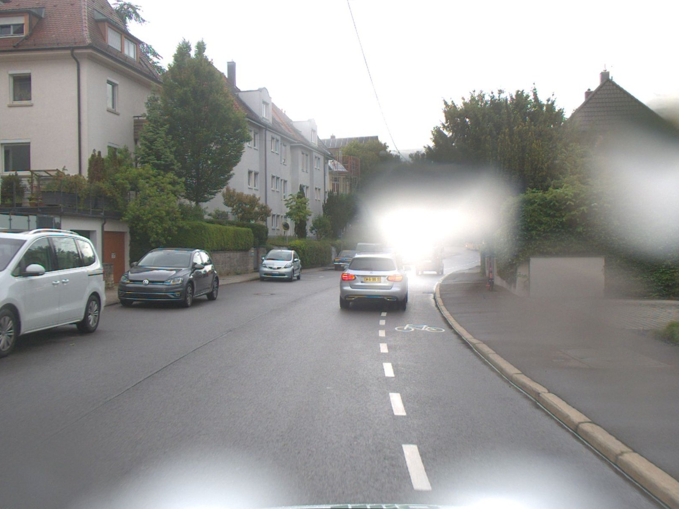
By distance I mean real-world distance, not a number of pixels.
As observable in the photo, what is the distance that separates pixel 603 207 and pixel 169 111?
21.2 m

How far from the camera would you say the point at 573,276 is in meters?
21.4

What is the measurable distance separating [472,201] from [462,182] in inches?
34.8

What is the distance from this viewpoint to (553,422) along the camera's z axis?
6.21m

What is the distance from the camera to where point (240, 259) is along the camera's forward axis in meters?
37.3

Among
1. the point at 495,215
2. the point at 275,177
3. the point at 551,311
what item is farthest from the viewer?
the point at 275,177

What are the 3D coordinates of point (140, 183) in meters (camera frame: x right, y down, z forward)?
(-8.72, -2.96, 30.14)

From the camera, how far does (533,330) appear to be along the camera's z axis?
1239 cm

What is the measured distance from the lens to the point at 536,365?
8515 mm

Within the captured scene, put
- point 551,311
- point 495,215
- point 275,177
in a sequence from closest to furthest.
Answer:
point 551,311, point 495,215, point 275,177

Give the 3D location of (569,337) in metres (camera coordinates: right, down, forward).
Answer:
(3.76, 1.28, 11.16)

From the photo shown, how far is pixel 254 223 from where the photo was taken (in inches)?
1646

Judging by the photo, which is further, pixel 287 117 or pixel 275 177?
pixel 287 117

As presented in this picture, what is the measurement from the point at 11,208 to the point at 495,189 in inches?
742

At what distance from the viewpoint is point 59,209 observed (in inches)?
987

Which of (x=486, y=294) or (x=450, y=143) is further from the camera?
(x=450, y=143)

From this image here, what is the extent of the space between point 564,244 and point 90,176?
18.9 m

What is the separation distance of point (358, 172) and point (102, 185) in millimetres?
52853

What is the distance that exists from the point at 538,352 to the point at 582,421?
12.3ft

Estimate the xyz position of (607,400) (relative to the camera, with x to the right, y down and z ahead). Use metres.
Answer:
(2.56, 1.33, 6.53)

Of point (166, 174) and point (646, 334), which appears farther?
point (166, 174)

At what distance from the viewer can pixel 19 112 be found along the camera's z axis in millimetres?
31829

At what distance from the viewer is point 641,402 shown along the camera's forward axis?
648cm
